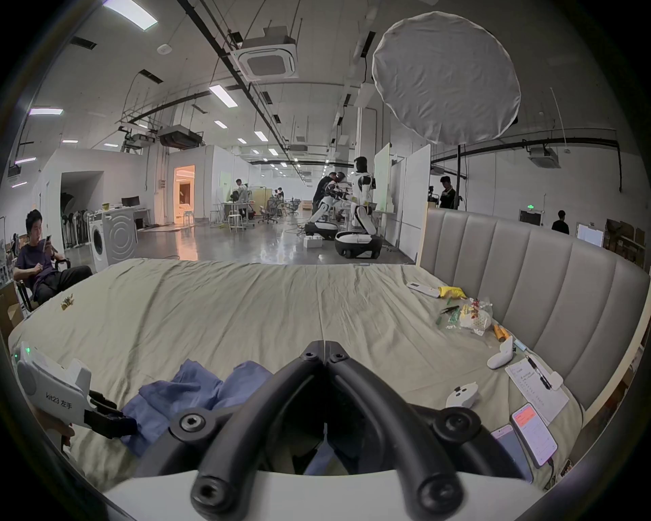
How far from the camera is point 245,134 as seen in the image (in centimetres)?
616.1

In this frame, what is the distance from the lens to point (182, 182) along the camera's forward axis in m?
5.642

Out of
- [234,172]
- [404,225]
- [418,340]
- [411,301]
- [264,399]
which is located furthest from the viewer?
[234,172]

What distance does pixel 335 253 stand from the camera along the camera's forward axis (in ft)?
10.120

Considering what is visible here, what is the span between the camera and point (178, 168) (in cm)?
536.9

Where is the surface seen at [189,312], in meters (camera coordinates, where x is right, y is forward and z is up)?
(-0.421, 0.485, -0.158)

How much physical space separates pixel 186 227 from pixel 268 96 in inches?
210.20

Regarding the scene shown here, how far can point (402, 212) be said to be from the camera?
10.714 ft

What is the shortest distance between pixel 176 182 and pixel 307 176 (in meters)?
5.162

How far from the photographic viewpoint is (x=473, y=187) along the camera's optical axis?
16.279 feet

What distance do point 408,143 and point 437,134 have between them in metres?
6.149

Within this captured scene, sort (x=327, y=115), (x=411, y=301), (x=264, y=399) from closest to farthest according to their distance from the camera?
(x=264, y=399)
(x=411, y=301)
(x=327, y=115)

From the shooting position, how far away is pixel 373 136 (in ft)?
17.124

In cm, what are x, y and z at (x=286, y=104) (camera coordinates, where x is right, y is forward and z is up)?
(-143.8, 544.1, 568.9)

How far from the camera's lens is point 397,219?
3510 millimetres

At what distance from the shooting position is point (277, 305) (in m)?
0.592

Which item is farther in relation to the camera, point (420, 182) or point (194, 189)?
point (194, 189)

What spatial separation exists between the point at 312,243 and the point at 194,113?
6.712m

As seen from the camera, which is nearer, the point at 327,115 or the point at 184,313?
the point at 184,313

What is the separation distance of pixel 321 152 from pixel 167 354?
26.362ft

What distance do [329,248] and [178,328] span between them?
3.088m

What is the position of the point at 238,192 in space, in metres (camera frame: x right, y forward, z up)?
(-2.815, 5.569, 2.217)

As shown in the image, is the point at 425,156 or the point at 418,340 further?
the point at 425,156
